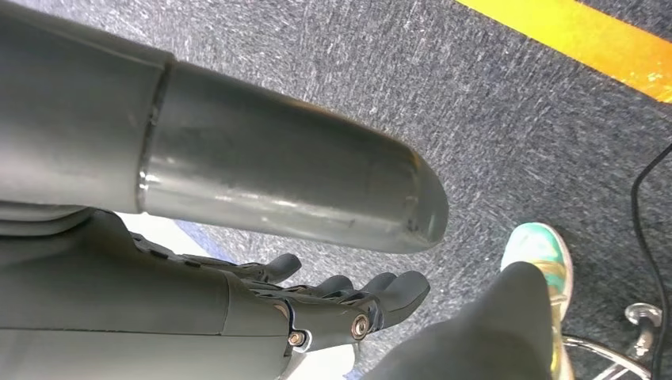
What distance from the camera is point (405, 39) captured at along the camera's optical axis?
1.990 ft

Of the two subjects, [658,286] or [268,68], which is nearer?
[658,286]

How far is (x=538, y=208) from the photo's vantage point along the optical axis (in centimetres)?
60.0

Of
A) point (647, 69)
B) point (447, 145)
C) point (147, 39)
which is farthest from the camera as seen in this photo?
point (147, 39)

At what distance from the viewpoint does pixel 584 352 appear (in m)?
0.650

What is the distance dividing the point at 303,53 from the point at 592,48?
0.508 meters

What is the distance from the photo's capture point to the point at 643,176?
0.504 m

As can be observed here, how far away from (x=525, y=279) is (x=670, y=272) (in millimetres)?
298

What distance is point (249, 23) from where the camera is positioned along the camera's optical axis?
2.521 feet

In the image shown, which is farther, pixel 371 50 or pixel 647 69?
pixel 371 50

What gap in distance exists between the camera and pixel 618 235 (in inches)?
21.69

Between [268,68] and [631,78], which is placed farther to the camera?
[268,68]

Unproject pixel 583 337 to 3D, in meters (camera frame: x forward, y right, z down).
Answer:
(0.616, 0.454, 0.262)

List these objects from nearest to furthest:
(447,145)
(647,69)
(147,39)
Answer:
(647,69), (447,145), (147,39)

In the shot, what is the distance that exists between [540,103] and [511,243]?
0.254m

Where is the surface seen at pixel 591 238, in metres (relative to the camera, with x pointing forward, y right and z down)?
(0.575, 0.437, 0.076)

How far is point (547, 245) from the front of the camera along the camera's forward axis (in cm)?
58.6

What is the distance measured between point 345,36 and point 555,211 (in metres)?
0.500

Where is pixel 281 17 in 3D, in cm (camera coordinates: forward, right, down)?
(72.0, -11.2, -37.5)

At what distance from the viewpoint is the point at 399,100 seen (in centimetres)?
65.7

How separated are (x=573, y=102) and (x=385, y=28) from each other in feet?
1.086

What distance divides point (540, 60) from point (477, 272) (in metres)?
0.423

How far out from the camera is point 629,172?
0.510 metres
